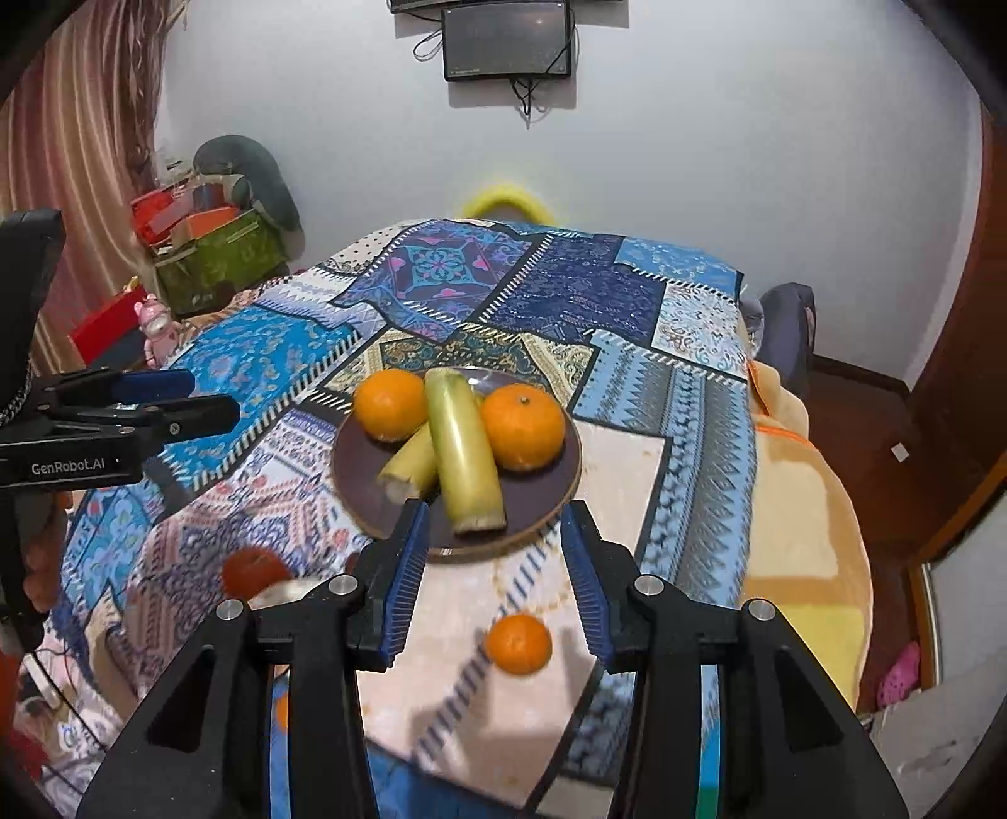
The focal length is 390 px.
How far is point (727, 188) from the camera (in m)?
0.952
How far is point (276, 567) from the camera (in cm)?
20.7
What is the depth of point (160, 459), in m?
0.307
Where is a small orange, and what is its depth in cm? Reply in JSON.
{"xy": [389, 405], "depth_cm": 28.9}
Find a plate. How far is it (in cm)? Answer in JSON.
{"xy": [536, 496], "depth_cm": 26.8}
